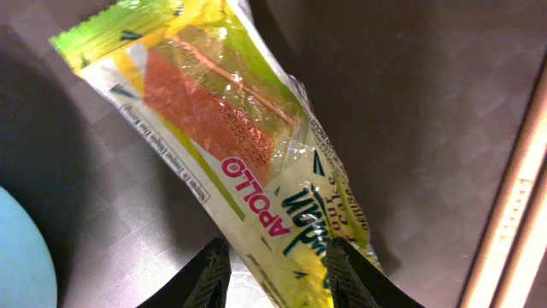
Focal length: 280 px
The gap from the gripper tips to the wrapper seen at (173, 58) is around 0.069 metres.
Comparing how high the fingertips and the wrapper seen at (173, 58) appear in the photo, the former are lower.
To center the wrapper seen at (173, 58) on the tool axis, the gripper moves 0.028 metres left and 0.062 metres up.
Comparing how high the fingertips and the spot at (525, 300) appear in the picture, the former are higher.
